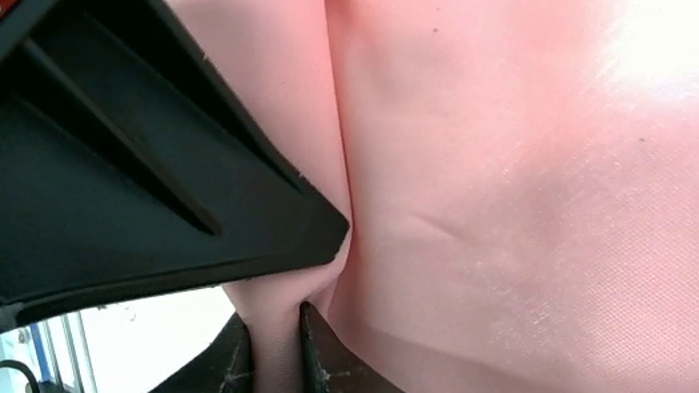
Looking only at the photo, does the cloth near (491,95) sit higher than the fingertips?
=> yes
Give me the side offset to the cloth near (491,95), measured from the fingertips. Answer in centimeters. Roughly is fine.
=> right by 4
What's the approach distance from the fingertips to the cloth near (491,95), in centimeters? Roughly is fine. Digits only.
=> 1
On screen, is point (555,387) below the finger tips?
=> yes
